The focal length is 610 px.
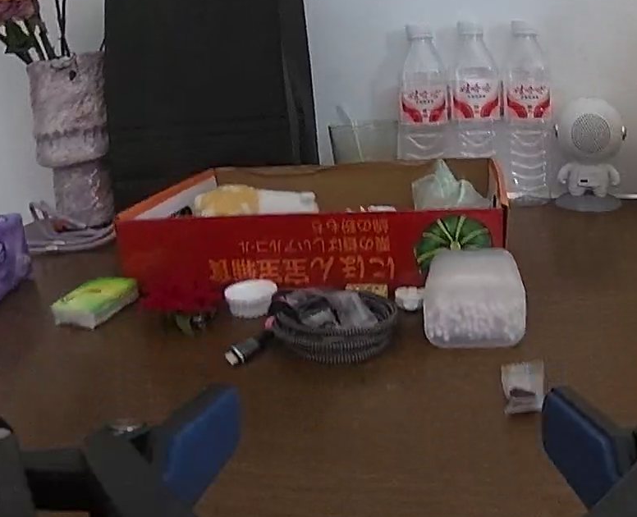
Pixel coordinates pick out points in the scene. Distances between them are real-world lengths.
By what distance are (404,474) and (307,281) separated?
235 millimetres

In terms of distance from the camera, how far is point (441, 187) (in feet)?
1.92

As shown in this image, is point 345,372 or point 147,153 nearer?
point 345,372

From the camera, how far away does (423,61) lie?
0.69m

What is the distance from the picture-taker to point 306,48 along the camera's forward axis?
0.75 m

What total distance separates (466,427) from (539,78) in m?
0.50

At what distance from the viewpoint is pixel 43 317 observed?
49.7 centimetres

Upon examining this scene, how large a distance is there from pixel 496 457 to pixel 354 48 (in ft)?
1.97

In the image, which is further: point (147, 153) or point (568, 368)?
point (147, 153)

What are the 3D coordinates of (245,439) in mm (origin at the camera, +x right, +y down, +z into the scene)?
(-39, 93, 307)

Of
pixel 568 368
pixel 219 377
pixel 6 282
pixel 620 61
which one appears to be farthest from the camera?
pixel 620 61

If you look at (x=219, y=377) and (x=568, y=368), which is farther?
(x=219, y=377)

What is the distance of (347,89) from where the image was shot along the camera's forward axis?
0.76 m

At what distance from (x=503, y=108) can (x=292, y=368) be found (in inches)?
17.68

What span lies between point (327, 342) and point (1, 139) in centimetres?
81.5

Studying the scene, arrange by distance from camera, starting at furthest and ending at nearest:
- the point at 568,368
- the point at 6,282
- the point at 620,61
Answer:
the point at 620,61 → the point at 6,282 → the point at 568,368

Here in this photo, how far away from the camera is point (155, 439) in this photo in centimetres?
10.2

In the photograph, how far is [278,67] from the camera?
664mm

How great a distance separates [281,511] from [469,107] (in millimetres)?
549

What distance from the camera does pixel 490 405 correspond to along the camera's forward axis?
0.31 m

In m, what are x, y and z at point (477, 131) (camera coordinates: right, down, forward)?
(0.184, -0.149, 0.689)

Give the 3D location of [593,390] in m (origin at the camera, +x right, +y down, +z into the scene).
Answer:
(0.151, 0.074, 0.308)

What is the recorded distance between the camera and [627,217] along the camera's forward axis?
61.9cm
